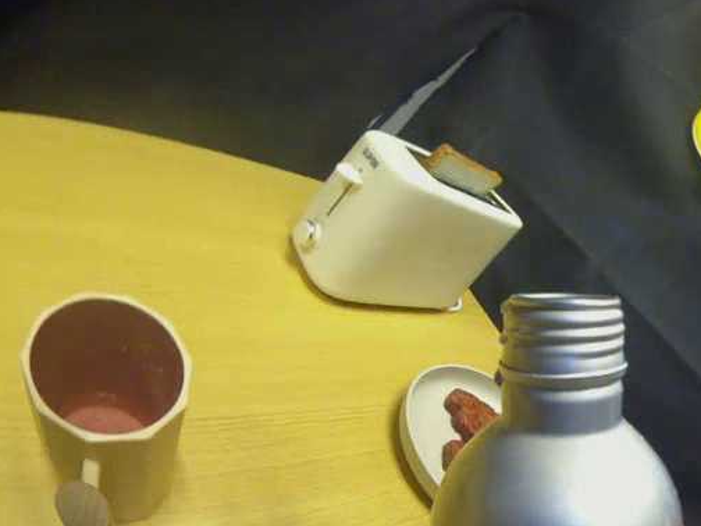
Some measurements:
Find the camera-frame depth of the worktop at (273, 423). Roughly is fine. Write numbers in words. twenty-nine centimetres
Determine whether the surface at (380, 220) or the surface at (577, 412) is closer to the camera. the surface at (577, 412)
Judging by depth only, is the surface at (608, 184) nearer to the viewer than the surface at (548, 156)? yes
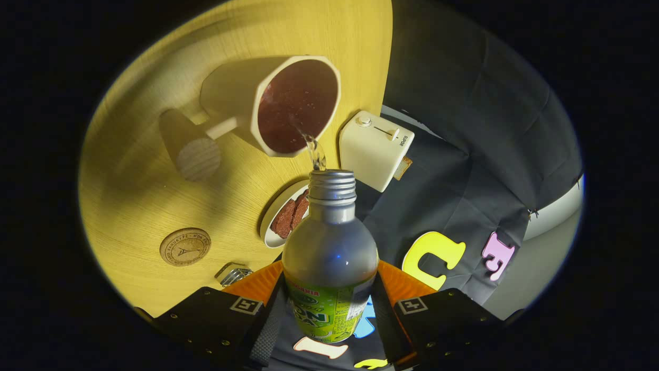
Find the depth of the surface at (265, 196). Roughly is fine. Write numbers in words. twenty-nine centimetres
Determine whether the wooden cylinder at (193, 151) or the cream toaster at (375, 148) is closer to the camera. the wooden cylinder
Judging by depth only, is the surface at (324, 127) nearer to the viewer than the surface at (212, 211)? yes
